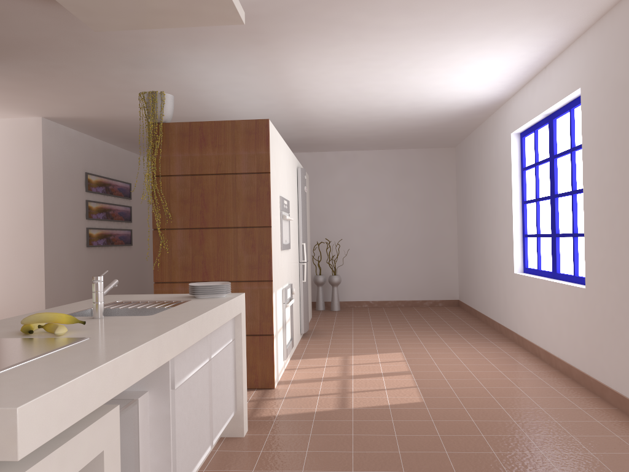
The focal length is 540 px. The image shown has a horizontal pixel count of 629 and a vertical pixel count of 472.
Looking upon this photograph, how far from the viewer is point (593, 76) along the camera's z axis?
12.1 feet

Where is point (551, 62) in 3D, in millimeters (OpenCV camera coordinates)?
(1927, -1412, 4432)

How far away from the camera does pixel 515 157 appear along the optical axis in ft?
18.3

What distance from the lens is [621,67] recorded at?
10.8 ft

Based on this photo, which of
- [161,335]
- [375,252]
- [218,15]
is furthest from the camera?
[375,252]

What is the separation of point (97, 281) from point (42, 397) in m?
1.17

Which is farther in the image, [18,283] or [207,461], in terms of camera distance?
[18,283]

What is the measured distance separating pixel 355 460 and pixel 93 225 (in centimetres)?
548

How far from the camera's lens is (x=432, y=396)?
3.75m

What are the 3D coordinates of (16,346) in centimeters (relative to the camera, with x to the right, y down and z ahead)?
(-88, 33, 160)

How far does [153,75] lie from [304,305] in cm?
288

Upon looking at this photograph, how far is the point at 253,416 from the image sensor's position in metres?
3.40

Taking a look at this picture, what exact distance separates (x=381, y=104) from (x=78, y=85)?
2.92 m

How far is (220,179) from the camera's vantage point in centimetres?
406

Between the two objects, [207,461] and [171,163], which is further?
[171,163]

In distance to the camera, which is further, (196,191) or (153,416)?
(196,191)

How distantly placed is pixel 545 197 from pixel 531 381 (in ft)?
5.62

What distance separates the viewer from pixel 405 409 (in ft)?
11.5

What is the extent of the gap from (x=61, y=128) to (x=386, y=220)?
4810 millimetres

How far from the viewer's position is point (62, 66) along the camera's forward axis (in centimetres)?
426

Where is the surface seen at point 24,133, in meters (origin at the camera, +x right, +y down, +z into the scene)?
(-3.17, -1.12, 5.96)

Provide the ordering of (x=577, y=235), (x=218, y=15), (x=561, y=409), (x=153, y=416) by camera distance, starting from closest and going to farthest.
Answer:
(x=153, y=416), (x=218, y=15), (x=561, y=409), (x=577, y=235)

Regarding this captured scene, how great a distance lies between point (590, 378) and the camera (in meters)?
3.80
